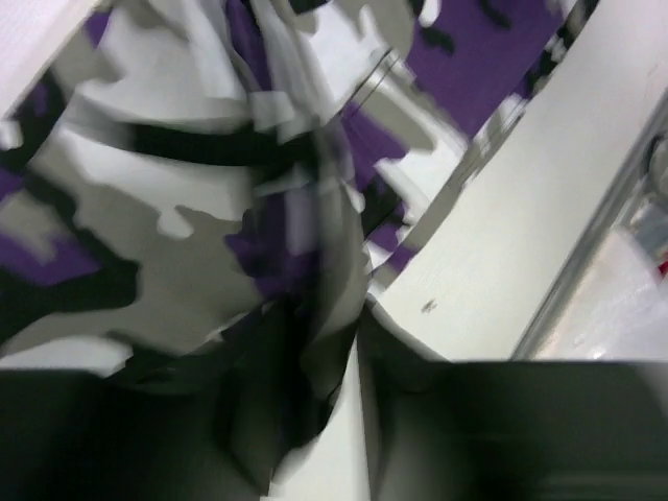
**From this vantage point, how far off is the spot at pixel x=542, y=27? In m, please. No need to be exact.**
approx. 0.32 m

**Determine whether the spot at pixel x=328, y=51 is positioned farther from the camera than the spot at pixel x=162, y=129.**
yes

**In this photo, does the spot at pixel x=203, y=305 lie less than 0.5 m from the point the shot was taken from?**
yes

**How far does the camera sit from the spot at pixel x=248, y=158? In m, please. No need to be exact.**
approx. 0.23 m

**distance from camera to the spot at pixel x=581, y=240? In m, please. No need to be exact.**
approx. 0.40 m

